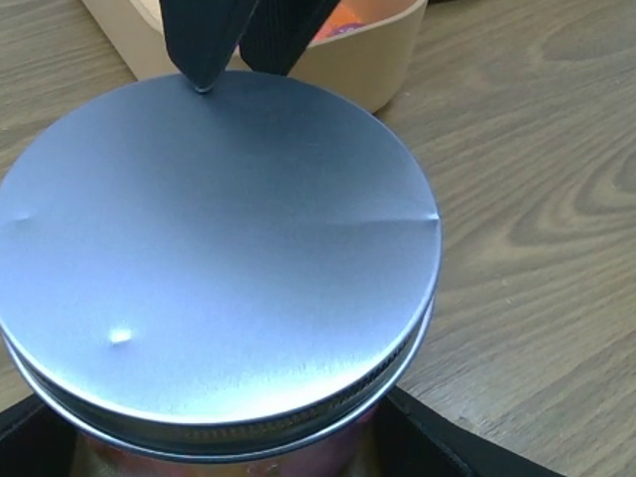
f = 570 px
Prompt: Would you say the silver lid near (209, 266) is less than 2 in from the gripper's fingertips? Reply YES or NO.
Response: NO.

